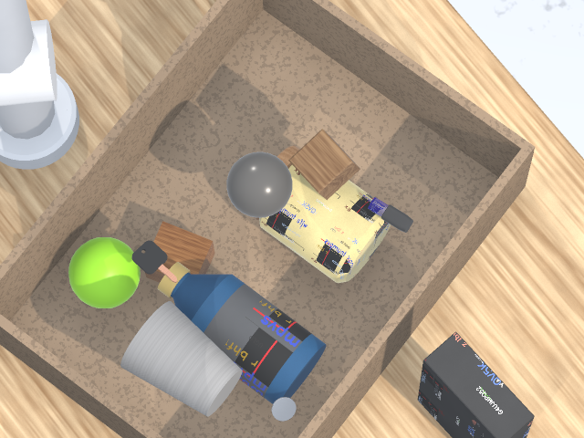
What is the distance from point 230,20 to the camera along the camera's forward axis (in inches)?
89.57

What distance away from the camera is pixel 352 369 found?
2.137 meters

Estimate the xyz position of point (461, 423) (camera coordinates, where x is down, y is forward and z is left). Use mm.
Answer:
(173, 2157, -143)

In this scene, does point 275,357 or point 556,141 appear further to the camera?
point 556,141

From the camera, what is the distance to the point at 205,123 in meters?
2.321

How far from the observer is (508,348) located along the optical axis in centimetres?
226.2

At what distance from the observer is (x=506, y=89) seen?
2.328m

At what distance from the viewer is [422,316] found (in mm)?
2250

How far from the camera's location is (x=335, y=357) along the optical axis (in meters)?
2.260

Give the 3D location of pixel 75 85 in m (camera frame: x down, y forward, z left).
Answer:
(-0.122, 2.336, 0.198)

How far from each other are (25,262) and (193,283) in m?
0.146

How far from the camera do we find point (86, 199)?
2.236m

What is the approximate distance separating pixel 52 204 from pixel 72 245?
0.117 m

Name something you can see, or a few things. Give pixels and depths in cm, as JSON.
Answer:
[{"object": "key", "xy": [152, 259], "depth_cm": 220.9}, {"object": "plug", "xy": [391, 214], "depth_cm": 220.5}]

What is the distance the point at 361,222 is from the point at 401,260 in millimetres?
88

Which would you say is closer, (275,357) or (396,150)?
(275,357)

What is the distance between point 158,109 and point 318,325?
23.9cm
